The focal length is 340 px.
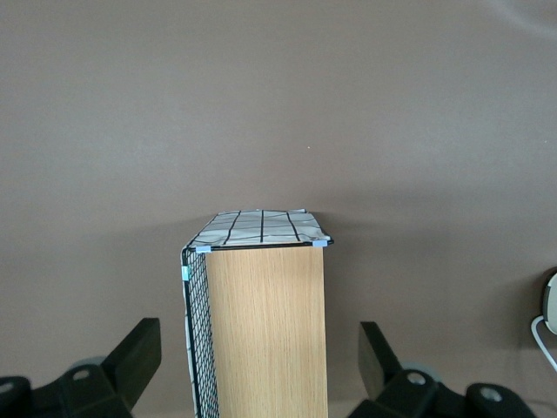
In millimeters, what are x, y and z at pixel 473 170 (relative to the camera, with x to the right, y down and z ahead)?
(323, -73, 564)

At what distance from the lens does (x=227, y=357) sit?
0.385m

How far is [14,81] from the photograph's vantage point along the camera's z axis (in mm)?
540

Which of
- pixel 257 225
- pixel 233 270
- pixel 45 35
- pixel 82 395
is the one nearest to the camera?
pixel 82 395

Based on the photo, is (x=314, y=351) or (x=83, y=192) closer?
(x=314, y=351)

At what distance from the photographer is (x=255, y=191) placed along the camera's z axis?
0.564 metres

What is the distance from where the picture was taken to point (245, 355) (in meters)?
0.382

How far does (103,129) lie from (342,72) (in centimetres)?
39.9

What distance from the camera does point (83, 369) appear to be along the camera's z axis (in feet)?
0.327

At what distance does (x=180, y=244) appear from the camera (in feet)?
1.880

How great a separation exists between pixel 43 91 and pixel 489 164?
29.30 inches

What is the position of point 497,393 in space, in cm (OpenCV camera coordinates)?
(5.8, 4.8, 9.0)

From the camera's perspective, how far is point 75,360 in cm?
58.9

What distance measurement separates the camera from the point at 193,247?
34.5cm

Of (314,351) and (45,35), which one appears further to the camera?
(45,35)

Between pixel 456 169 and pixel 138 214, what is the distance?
1.762ft

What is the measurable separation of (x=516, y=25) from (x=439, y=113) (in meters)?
0.180

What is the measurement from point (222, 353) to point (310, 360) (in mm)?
101

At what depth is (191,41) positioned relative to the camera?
53.3 cm

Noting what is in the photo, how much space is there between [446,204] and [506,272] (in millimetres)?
162

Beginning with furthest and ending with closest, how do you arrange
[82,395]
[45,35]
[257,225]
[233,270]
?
[45,35] > [257,225] > [233,270] > [82,395]

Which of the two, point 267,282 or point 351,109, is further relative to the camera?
point 351,109

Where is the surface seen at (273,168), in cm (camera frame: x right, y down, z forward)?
(-1.2, -7.4, 55.9)
